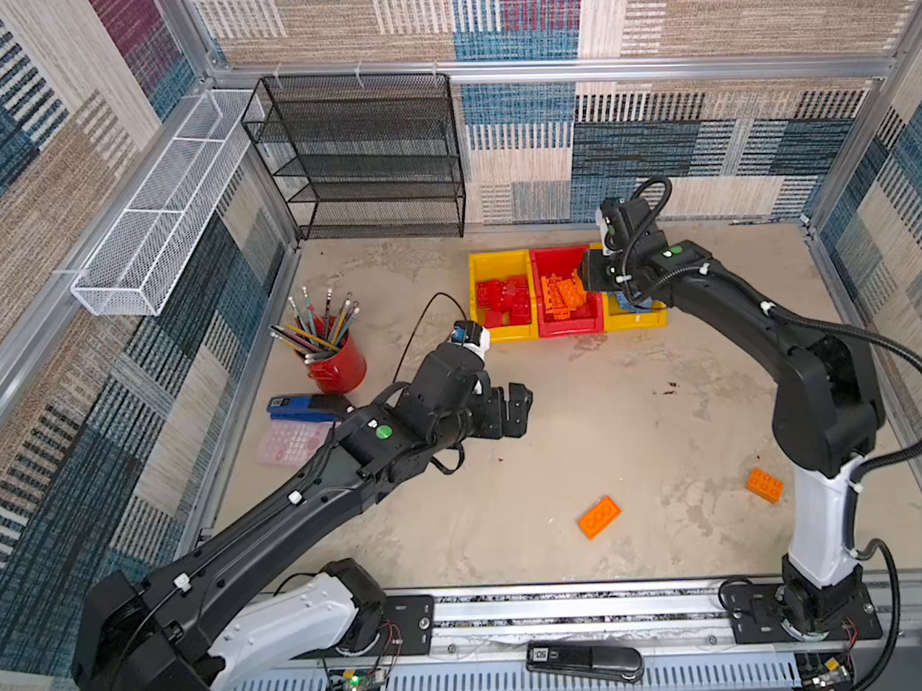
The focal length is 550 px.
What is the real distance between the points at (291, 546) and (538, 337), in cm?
60.5
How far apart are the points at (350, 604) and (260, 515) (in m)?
0.23
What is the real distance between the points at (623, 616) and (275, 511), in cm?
53.5
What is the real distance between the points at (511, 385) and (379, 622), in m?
0.33
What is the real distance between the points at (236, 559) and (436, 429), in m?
0.21
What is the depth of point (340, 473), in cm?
50.4
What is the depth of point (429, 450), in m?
0.56
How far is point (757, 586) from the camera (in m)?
0.77
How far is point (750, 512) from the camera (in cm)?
84.6
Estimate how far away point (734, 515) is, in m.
0.85
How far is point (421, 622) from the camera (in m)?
0.75
